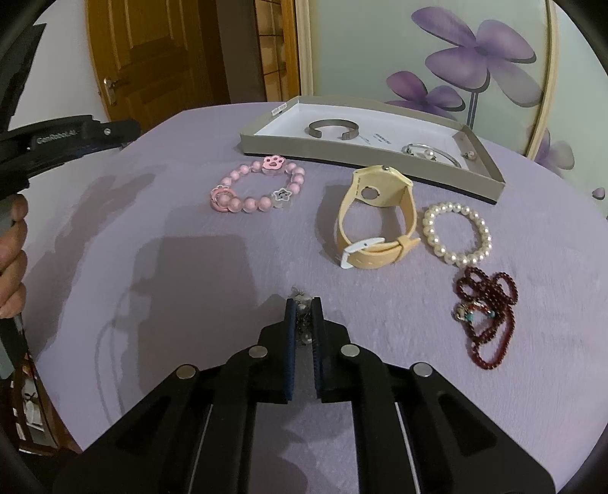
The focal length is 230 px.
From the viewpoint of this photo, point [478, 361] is 10 centimeters away.
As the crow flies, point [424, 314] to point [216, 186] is 21 centimeters.
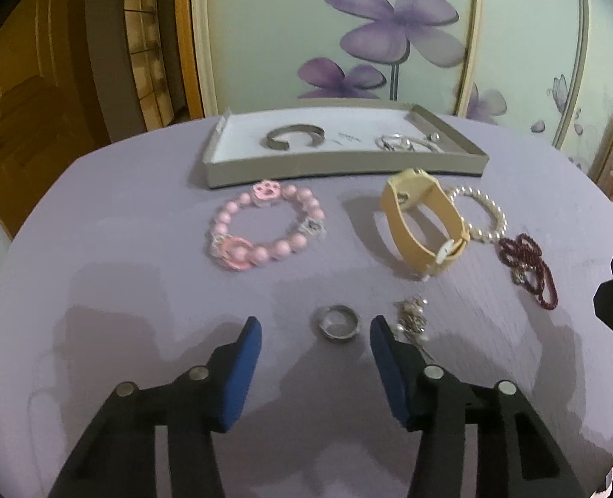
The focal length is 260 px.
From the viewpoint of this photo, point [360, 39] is 55 centimeters away.
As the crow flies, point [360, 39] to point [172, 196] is 69 centimeters.
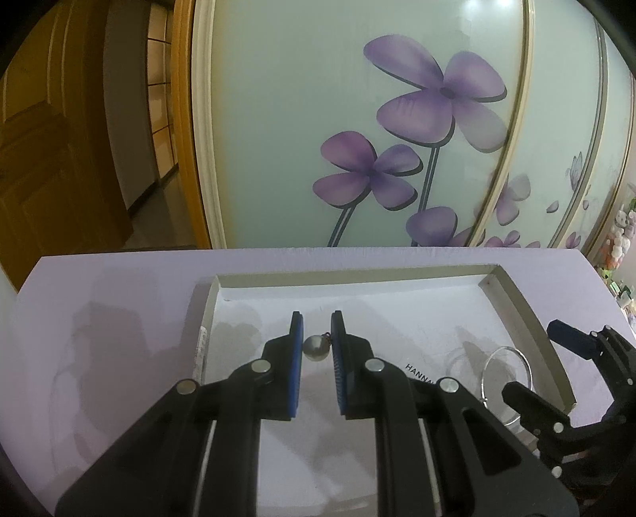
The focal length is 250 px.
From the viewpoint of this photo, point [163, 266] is 22 centimeters away.
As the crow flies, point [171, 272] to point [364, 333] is 19 centimeters.
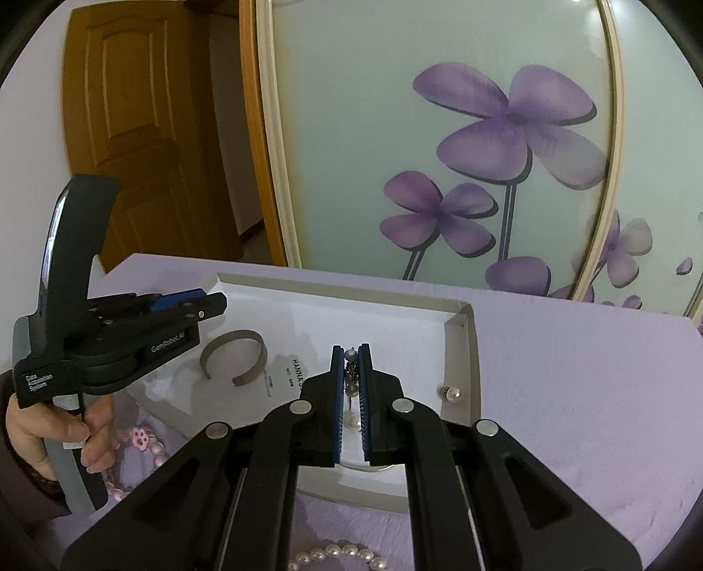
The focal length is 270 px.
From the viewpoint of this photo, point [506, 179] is 48 centimeters away.
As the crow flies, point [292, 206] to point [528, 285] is 66 centimeters.
